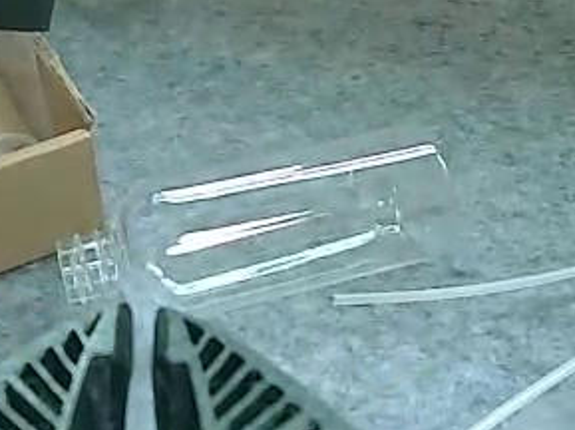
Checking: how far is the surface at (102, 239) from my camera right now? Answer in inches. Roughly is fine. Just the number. 11
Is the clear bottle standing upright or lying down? Lying on its side
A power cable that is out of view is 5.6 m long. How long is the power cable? The power cable is 5.6 m long.
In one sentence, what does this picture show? It shows a gripper's fingers near a transparent bottle on a speckled grey surface, with a cardboard box and thin pale strips nearby.
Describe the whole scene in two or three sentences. A clear, empty-looking bottle lies on a mottled grey surface, with part of a brown cardboard box to its left. Two pale, thin tube-like strips come in from the right. The slotted fingers of a gripper show along the bottom edge.
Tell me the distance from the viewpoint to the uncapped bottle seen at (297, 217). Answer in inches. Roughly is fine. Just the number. 11
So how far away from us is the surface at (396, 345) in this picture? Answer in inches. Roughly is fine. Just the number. 10
